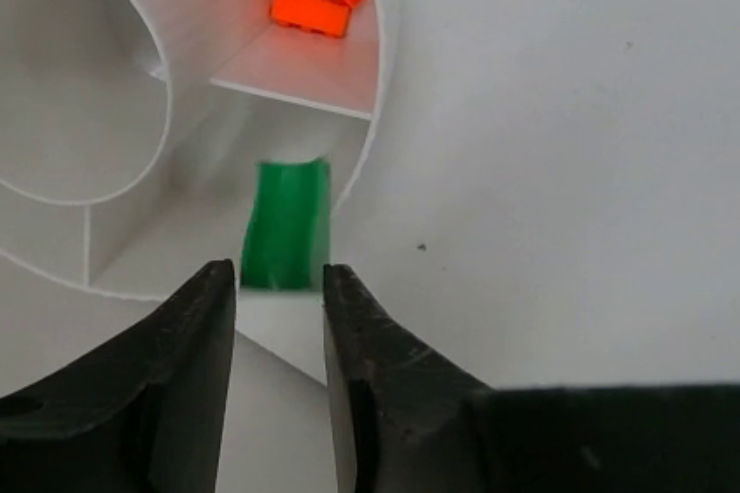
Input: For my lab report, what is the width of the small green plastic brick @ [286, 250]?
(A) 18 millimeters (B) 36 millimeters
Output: (A)
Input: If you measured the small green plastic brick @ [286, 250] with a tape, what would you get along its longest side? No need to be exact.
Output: 27 millimeters
